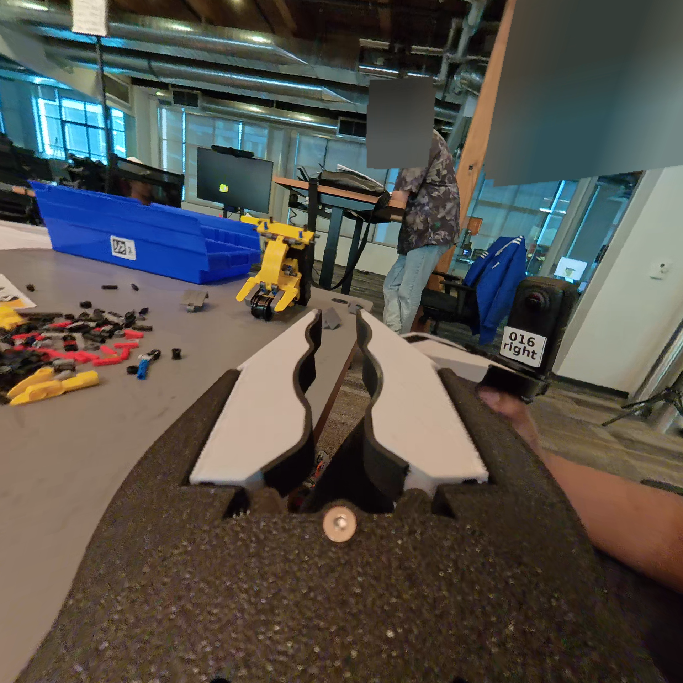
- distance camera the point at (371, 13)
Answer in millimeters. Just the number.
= 3450
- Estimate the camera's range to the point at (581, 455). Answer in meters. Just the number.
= 1.571
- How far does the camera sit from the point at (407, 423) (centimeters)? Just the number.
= 7.6
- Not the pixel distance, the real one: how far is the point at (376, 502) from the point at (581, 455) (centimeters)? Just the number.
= 198.0
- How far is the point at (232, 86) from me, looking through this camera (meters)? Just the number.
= 4.837
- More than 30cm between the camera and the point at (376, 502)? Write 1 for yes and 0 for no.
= 0
